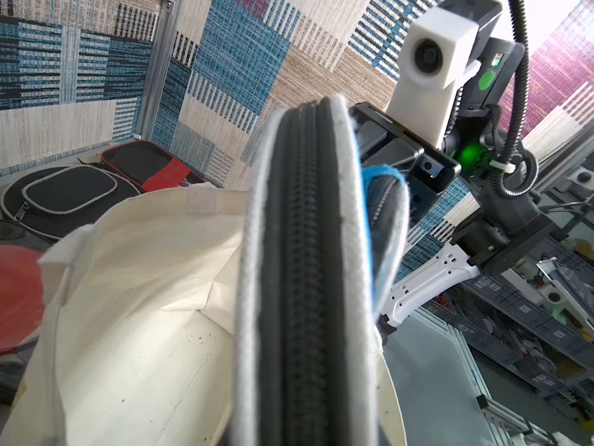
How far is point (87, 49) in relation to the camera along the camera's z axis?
19.94 inches

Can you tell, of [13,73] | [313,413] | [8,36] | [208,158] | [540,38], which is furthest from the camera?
[208,158]

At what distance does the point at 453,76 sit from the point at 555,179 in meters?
0.715

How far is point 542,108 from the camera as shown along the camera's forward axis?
566 millimetres

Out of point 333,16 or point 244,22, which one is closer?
point 333,16

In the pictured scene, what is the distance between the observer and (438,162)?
0.621 ft

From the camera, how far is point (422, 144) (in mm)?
189

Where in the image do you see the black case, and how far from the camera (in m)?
(65, 193), 0.450 m

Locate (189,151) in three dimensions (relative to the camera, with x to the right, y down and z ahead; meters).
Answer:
(-0.347, -0.216, 0.806)

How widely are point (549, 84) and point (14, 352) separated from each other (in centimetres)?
102.9

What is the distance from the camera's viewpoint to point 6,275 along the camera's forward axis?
1.132 feet

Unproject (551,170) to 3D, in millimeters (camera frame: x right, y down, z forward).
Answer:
(637, -125, 609)

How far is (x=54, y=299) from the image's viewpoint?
14.5 cm

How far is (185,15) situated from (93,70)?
256 mm

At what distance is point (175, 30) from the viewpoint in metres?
0.646

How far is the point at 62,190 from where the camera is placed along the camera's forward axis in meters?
0.451

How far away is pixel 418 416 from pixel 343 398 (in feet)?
2.273

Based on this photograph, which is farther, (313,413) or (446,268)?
(446,268)
